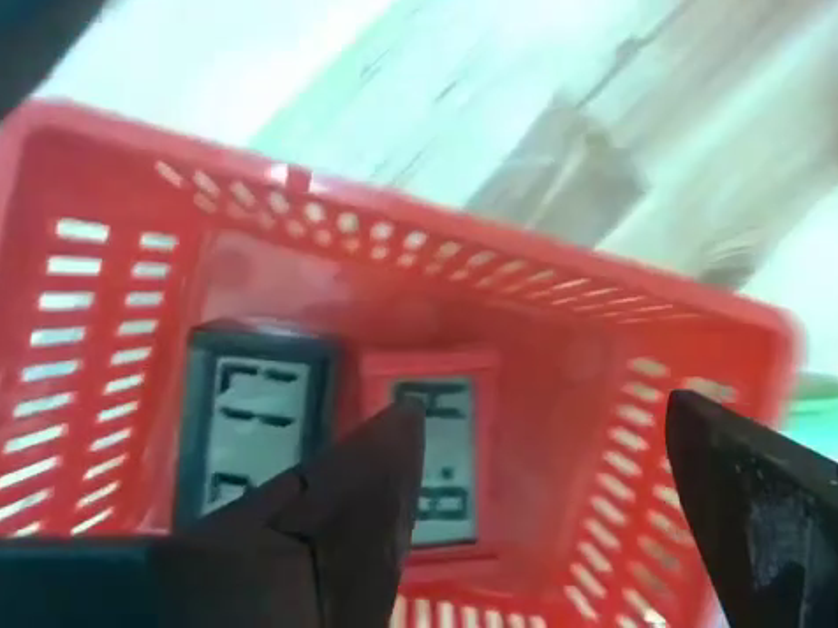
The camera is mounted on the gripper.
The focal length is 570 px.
Aiming the tool tip at the red bin @ 92,259 without moving forward requires 9 centimeters to the left and 3 centimeters up.
